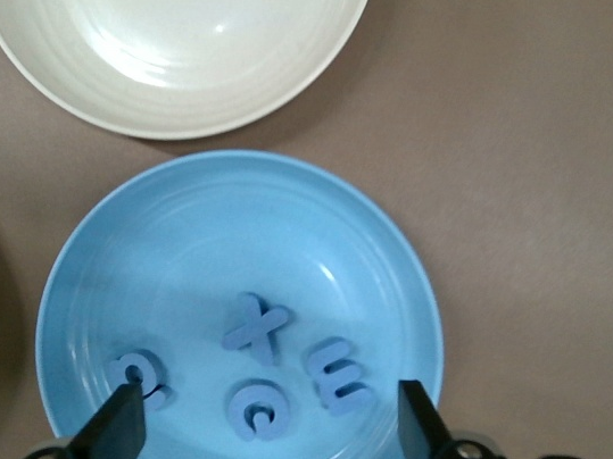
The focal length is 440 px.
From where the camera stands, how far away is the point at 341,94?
22.5cm

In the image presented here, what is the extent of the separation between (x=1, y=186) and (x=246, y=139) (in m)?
0.135

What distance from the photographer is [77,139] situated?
9.04 inches

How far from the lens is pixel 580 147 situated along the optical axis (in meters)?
0.223

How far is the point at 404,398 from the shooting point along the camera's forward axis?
0.452 ft

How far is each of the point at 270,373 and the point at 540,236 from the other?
0.156 m

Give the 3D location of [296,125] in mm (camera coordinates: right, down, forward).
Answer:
(-5, -54, 226)

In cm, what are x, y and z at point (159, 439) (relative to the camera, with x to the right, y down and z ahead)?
(-7.8, 11.1, 23.0)

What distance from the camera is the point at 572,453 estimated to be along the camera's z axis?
23.0cm

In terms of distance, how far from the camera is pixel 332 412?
0.226 m

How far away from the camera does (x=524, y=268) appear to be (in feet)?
0.744

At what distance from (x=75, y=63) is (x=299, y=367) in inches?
7.55

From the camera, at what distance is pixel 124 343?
227mm

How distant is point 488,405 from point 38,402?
242mm

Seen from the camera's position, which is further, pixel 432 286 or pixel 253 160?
pixel 432 286

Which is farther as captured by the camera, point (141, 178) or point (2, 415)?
point (2, 415)

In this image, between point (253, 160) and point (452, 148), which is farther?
point (452, 148)

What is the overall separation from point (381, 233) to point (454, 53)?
0.329 feet

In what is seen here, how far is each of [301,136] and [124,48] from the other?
0.102 m

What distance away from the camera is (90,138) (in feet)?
0.752

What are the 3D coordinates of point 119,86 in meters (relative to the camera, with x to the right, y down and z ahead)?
(-0.094, -0.072, 0.219)
